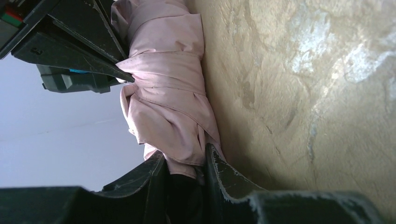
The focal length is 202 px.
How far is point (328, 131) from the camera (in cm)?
7.3
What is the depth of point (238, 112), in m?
0.130
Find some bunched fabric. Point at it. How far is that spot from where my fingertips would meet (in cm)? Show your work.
Where the fingertips would meet: pixel (190, 145), depth ≈ 14.8 cm
Bunched fabric: pixel (167, 93), depth ≈ 14.3 cm
Ahead = object depth - fingertip depth = 14.3 - 14.8 = -0.5 cm
Right of the fingertips ≈ -1.6 cm
Down from the fingertips ≈ -3.8 cm
Straight-line distance = √(ahead² + right² + down²) = √((-0.5)² + (-1.6)² + (-3.8)²) = 4.2 cm
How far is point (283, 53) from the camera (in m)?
0.085
